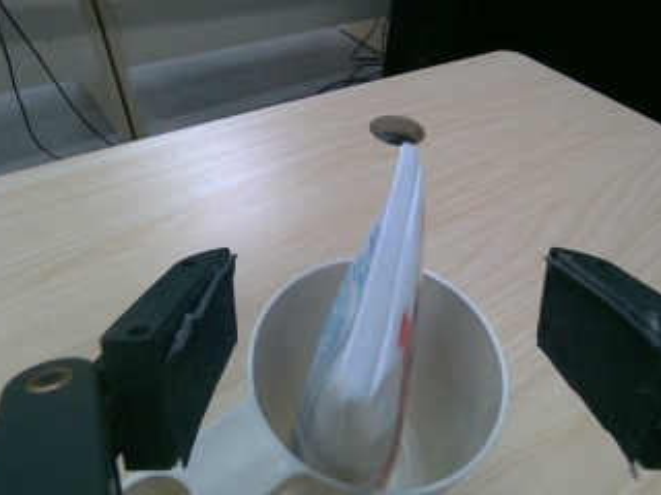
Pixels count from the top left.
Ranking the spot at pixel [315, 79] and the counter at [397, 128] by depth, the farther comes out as the spot at pixel [315, 79].
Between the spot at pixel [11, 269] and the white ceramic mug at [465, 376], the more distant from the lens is the spot at pixel [11, 269].
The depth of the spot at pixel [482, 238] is 30.6 cm.
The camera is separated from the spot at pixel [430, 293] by 15.5 cm.
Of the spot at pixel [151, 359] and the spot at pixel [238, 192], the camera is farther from the spot at pixel [238, 192].
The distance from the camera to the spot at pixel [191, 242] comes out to 28.7 cm.
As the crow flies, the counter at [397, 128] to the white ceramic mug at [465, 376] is 28.9 cm.
